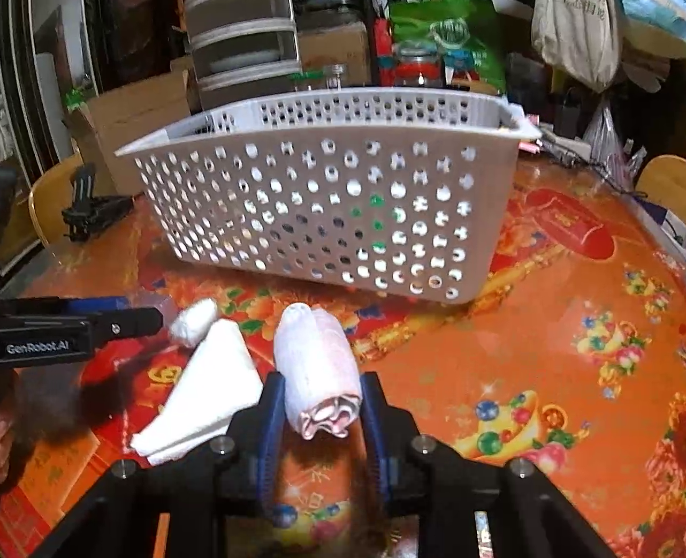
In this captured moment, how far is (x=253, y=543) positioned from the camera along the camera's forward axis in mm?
110

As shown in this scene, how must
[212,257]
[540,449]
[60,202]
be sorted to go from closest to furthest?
[540,449] < [212,257] < [60,202]

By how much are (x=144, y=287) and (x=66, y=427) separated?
15.6cm

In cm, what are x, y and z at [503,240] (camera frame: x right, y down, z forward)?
(15.5, -3.9, 29.0)

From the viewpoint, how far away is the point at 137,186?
0.488 m

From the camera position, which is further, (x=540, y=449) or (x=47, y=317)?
(x=540, y=449)

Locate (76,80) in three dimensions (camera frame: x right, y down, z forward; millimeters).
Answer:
(-1614, -1285, 1241)

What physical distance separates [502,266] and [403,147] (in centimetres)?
16.1

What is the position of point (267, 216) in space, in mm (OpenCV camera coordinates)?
(-49, -41, 207)

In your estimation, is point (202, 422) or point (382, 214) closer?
point (202, 422)

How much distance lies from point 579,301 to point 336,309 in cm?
19.8

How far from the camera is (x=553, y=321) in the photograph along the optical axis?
204mm

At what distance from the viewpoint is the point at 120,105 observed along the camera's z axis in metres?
0.405

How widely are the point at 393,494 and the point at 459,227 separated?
5.66 inches

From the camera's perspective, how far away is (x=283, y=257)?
0.229 metres

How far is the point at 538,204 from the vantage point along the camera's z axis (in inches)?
13.86

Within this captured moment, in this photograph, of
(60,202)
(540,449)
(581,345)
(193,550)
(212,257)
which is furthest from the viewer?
(60,202)

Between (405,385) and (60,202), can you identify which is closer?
(405,385)

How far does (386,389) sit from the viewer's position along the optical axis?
0.177 meters

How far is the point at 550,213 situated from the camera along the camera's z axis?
1.092ft

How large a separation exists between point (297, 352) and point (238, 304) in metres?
0.134

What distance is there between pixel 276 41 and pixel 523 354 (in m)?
0.703

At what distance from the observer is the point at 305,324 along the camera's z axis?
0.462ft
